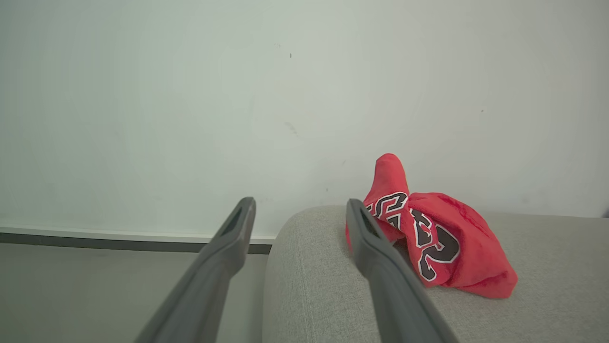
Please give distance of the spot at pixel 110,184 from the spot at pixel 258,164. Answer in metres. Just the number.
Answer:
0.40
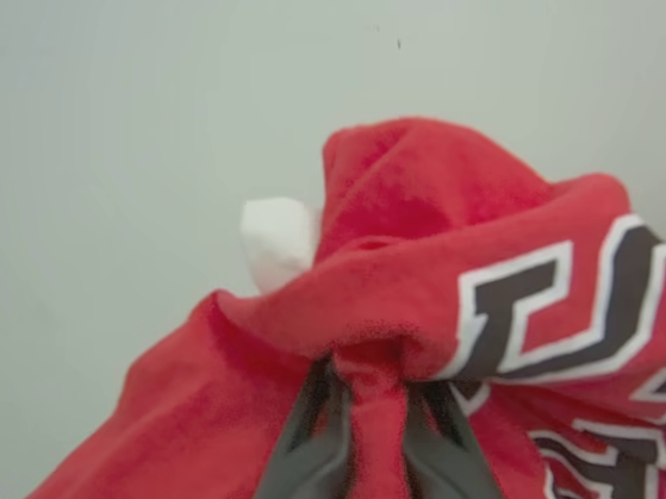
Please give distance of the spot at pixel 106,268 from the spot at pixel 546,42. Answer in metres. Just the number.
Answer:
0.60
